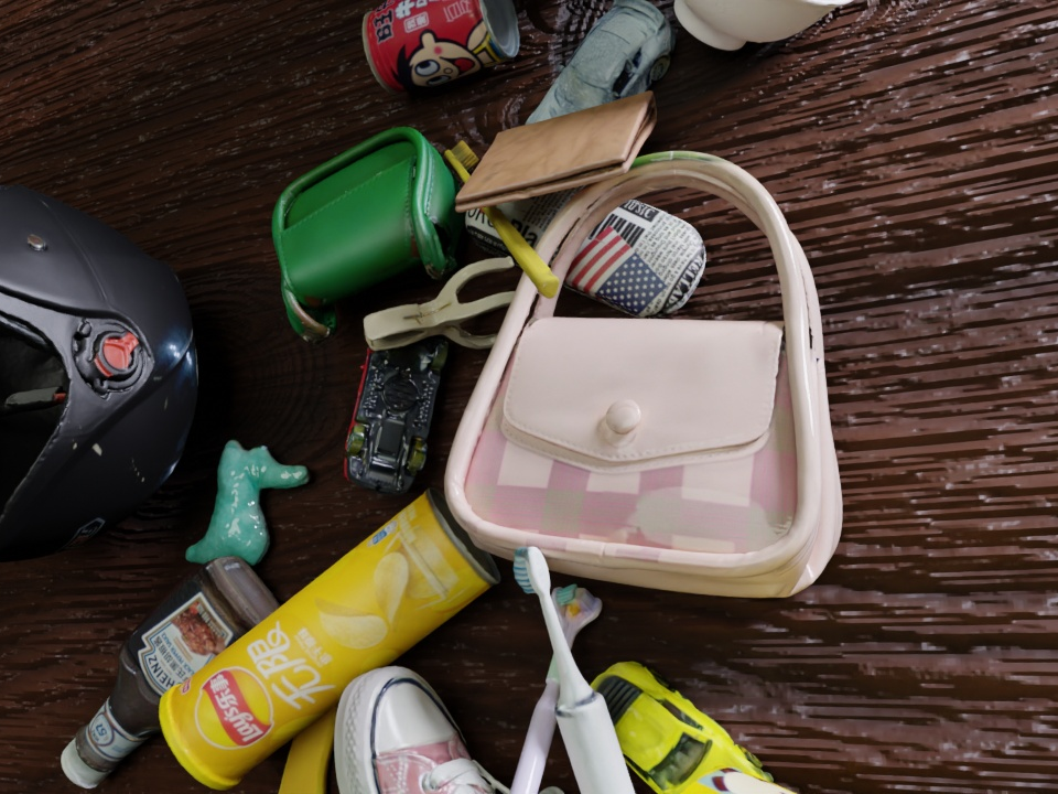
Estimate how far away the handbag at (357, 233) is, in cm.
67.4
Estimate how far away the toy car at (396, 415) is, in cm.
65.3
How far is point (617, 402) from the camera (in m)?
0.499
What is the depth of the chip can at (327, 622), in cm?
60.7
